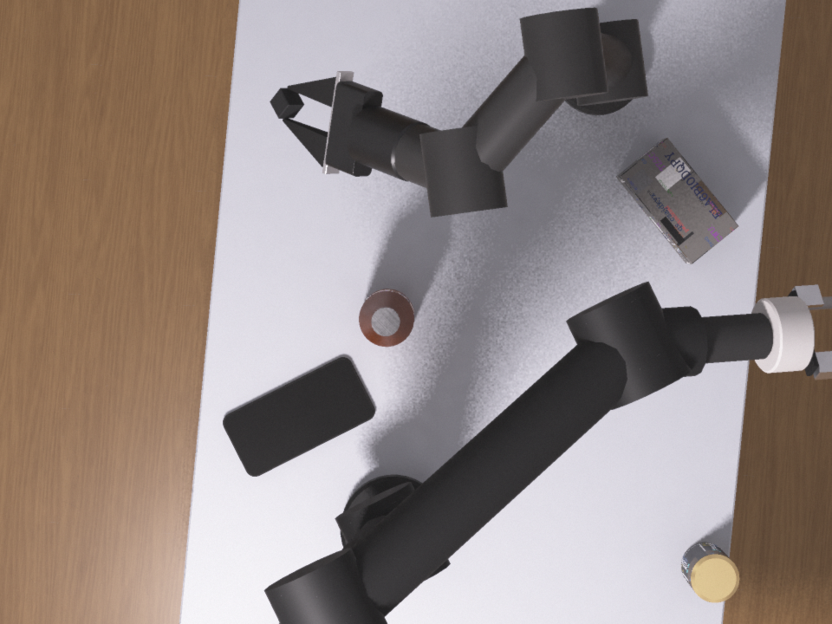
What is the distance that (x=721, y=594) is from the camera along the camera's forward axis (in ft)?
11.029

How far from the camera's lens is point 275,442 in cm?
348.3

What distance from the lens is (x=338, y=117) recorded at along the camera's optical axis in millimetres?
3140

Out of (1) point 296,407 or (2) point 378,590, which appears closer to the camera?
(2) point 378,590

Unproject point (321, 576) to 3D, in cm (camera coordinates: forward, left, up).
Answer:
(287.1, 8.7, -24.5)

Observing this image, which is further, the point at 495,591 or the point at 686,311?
the point at 495,591

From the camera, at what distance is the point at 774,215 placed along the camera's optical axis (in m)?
4.176

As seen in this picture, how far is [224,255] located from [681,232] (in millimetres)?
515

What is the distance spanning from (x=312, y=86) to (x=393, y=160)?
0.164 m

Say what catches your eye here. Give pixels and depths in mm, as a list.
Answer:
- cube [286,103]: 3200 mm
- bottle [386,317]: 3256 mm

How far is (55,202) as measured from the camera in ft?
13.702

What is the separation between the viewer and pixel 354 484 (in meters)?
3.493

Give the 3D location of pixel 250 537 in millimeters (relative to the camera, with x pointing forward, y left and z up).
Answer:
(3495, 186, -255)

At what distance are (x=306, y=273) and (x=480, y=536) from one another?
14.02 inches

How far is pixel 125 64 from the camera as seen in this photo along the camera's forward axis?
4.171m

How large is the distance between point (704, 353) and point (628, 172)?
384 mm

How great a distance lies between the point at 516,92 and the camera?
297.9 cm

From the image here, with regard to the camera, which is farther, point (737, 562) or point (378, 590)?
point (737, 562)
